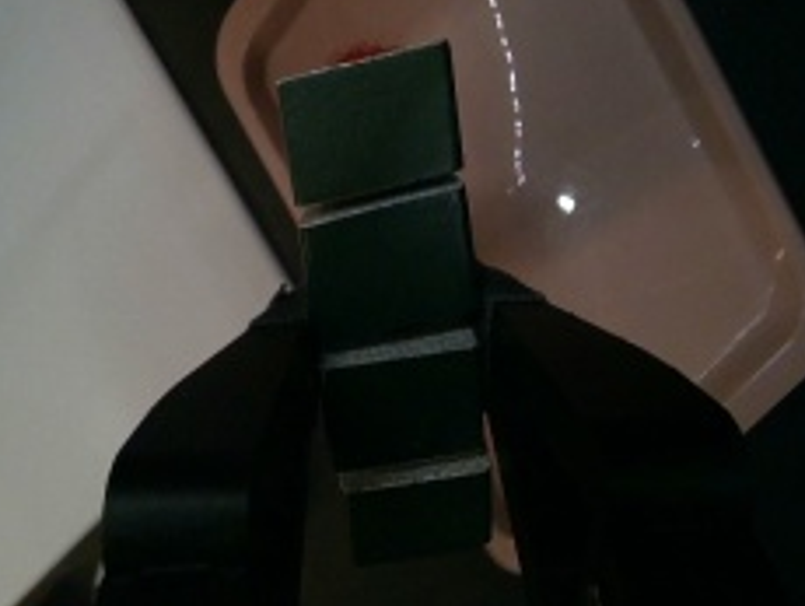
Using depth, how far is the pink tray located at (614, 64) from the sushi roll located at (390, 239)?
Options: 10 centimeters | 16 centimeters
16 centimeters
How far does the camera sit from the sushi roll?
Options: 11 centimeters | 21 centimeters | 5 centimeters | 40 centimeters
11 centimeters
narrower than 7 centimeters, the sushi roll?
Options: Yes | No
Yes
What is the depth value of the pink tray?
Options: 12 centimeters | 7 centimeters | 22 centimeters
22 centimeters
